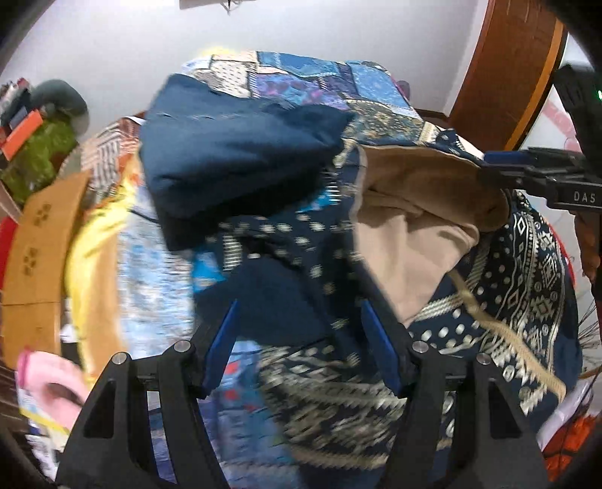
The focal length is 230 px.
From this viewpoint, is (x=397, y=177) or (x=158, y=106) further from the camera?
(x=158, y=106)

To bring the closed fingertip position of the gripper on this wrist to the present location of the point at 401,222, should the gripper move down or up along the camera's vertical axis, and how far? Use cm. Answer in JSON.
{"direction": "up", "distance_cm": 5.4}

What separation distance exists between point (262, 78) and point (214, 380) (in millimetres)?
630

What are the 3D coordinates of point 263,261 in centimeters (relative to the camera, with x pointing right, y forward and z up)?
(-4.3, 26.0, -2.1)

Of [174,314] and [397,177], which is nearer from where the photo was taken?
[397,177]

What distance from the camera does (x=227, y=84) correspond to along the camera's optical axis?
431 millimetres

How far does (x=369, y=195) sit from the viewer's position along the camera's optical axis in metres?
0.202

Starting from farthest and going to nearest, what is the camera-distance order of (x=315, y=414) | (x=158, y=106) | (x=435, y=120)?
(x=435, y=120), (x=158, y=106), (x=315, y=414)

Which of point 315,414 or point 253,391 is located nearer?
point 315,414

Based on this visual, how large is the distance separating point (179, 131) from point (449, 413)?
0.358 metres

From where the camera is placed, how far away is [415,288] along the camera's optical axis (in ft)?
0.632

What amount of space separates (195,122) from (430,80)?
2.201 meters

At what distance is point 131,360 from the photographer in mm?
61

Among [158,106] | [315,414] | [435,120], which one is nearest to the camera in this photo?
[315,414]

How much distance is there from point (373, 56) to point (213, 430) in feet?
6.318

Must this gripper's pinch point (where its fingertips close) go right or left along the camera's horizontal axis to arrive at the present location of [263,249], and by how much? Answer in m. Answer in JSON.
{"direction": "left", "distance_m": 0.043}

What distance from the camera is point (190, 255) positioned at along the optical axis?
279 mm

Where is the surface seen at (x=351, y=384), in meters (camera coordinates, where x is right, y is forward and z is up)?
(0.047, 0.183, -0.132)

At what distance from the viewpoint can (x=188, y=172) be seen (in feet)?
0.596

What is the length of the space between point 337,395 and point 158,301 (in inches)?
8.72

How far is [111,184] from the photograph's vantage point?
510 mm

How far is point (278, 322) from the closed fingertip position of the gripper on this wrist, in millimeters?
99

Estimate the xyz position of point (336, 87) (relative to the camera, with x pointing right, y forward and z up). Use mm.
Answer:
(99, 544, 442)

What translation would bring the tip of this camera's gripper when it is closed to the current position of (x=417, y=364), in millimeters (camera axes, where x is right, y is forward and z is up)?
(41, -65, -8)

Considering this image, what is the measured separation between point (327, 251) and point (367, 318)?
0.442ft

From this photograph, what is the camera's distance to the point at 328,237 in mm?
241

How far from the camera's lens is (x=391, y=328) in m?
0.085
